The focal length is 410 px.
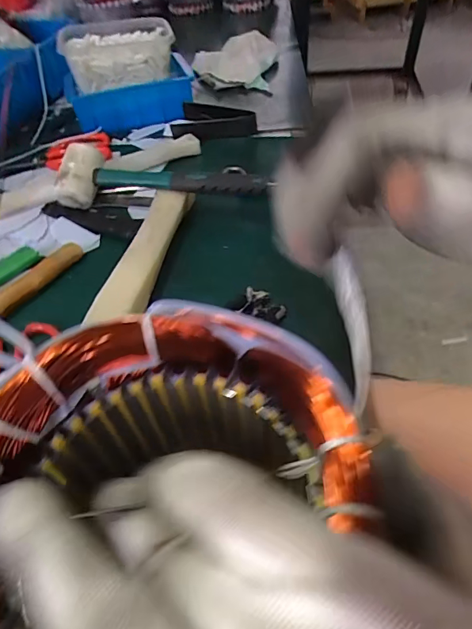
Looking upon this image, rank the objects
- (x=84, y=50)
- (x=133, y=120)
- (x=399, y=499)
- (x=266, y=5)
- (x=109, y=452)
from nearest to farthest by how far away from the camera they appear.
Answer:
(x=399, y=499) < (x=109, y=452) < (x=84, y=50) < (x=133, y=120) < (x=266, y=5)

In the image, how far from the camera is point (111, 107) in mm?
612

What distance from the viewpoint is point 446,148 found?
0.133 metres

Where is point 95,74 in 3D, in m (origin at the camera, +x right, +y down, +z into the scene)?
(-0.198, -0.338, 0.578)

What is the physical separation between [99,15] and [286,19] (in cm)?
73.9

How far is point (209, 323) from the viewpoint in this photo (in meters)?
0.156

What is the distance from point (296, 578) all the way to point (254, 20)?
4.069 feet

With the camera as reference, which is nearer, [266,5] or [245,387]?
[245,387]

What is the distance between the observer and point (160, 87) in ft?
1.925

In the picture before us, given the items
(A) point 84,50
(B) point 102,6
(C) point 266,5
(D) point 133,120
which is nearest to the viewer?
(A) point 84,50

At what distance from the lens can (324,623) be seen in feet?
0.244

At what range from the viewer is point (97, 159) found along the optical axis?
50.2 cm

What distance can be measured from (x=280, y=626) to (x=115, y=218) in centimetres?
46.5

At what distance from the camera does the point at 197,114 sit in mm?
621

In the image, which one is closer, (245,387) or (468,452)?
(245,387)

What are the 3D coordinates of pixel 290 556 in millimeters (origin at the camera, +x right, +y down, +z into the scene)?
(11, 50, 85)

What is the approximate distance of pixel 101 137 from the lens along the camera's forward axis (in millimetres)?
608

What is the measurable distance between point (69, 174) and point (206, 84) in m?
0.362

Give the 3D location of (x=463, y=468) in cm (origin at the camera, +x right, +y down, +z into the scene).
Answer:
(27.9, 19.0, 50.5)

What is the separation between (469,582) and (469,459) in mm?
482

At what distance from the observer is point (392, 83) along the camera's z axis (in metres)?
1.992

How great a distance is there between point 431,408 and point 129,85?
1.956 feet

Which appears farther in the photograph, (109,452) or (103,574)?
(109,452)
